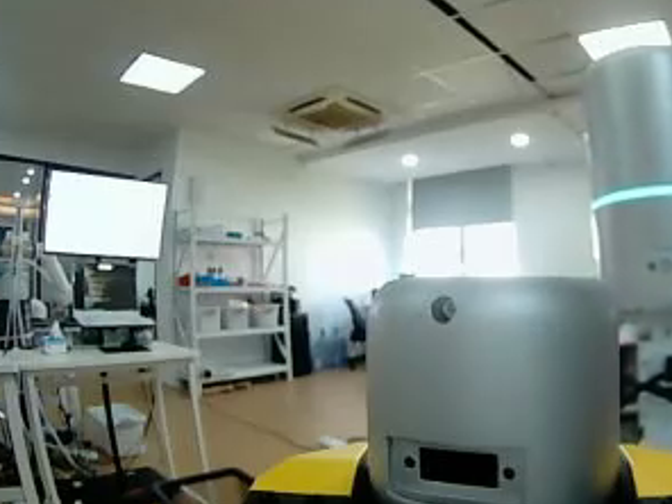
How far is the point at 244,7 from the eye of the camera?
8.907 feet

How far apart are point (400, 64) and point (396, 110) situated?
962 mm

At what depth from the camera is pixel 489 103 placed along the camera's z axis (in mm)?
4079

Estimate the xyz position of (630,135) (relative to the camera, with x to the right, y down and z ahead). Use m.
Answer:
(0.185, -0.078, 0.262)

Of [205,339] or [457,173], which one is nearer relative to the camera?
[205,339]

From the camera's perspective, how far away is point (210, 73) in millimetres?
3646

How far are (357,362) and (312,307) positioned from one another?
0.937 m

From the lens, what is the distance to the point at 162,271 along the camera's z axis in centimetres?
492.4

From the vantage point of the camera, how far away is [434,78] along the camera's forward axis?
363.5 cm

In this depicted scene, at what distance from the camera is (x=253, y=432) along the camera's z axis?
3.257m

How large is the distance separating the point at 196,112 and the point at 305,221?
2.016 m

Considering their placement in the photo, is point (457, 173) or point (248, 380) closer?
point (248, 380)

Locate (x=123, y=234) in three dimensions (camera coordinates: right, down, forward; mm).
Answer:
(-1029, -72, 2135)

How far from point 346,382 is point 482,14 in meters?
3.750

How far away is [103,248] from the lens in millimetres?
2074

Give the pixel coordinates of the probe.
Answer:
(500, 362)

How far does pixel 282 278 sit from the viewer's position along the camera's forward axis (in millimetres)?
5399

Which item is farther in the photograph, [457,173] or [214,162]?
[457,173]
